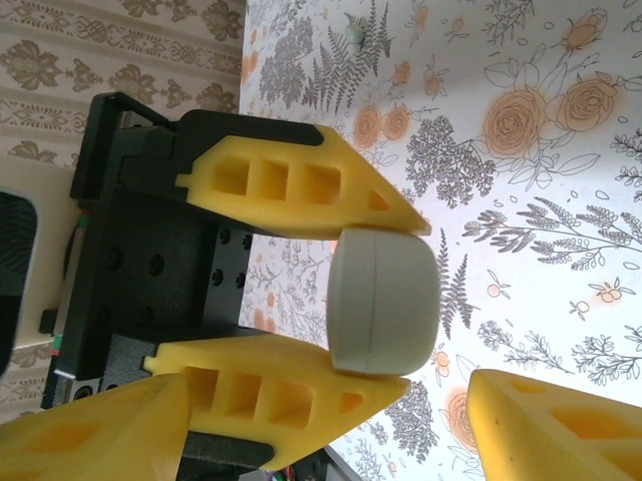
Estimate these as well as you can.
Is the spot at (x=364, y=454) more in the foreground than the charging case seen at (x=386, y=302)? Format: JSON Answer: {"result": false}
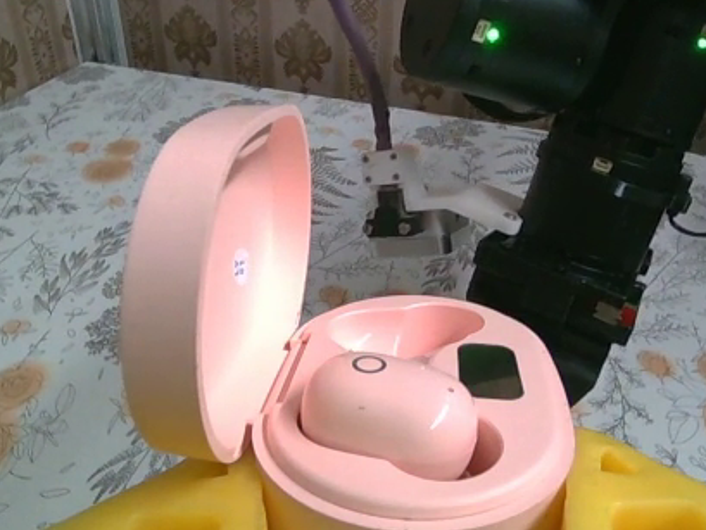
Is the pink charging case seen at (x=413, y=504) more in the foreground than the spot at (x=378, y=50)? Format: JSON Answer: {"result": true}
